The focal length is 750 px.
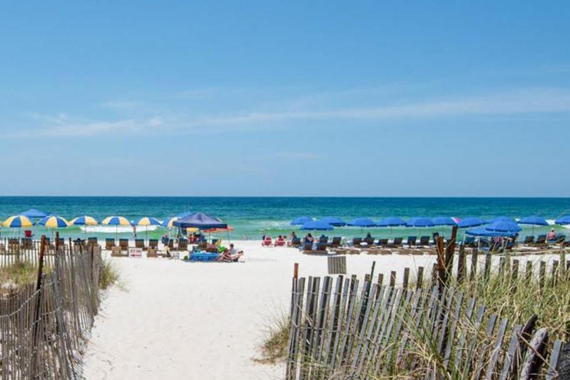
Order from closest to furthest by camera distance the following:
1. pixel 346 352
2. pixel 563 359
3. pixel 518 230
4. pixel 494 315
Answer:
pixel 563 359
pixel 494 315
pixel 346 352
pixel 518 230

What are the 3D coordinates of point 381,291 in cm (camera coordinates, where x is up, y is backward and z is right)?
(-69, -520, 63)

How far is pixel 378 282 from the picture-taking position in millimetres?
5626

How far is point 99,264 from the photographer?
49.1ft

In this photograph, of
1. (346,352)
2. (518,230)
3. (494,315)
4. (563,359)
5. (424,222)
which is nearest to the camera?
(563,359)

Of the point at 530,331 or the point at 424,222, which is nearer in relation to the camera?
the point at 530,331

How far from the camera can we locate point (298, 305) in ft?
22.8

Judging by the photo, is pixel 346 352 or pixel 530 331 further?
pixel 346 352

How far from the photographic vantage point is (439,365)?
4165mm

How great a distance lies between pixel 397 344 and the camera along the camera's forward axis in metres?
4.70

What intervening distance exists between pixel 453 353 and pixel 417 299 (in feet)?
1.96

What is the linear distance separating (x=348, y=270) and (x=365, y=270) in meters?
0.54

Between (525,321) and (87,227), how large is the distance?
32.8 m

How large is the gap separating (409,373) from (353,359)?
36.8 inches

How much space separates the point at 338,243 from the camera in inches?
1359

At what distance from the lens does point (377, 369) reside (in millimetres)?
4730

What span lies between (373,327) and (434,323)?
78 centimetres

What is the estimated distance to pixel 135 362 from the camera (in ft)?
31.0

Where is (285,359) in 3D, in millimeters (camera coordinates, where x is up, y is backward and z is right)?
(-2030, -8997, -15)

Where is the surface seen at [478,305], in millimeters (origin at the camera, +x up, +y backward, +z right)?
(-609, -4121, 991)

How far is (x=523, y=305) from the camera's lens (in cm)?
468

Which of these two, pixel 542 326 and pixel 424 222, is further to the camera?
pixel 424 222

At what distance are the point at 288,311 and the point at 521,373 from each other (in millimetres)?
10519
